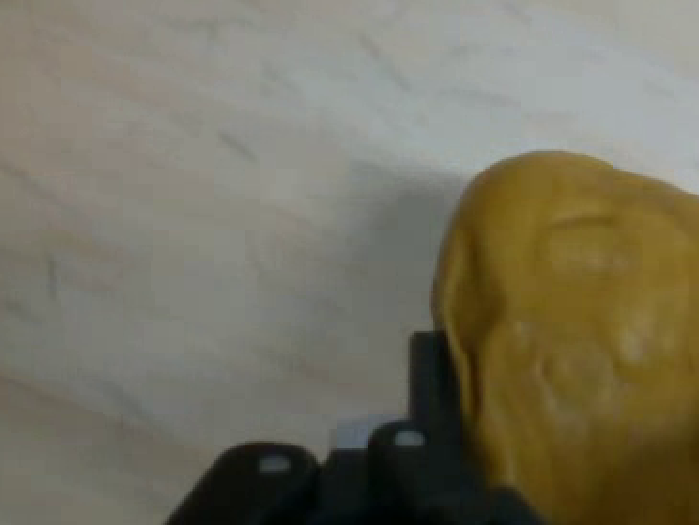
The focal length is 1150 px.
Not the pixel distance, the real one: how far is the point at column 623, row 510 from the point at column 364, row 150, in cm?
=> 12.0 cm
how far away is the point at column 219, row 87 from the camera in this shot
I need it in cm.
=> 25.9 cm
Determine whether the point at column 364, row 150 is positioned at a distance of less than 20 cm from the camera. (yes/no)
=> no
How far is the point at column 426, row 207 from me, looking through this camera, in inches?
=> 10.0 in
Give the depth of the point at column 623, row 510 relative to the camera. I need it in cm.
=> 15.9 cm
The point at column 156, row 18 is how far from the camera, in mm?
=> 262 mm
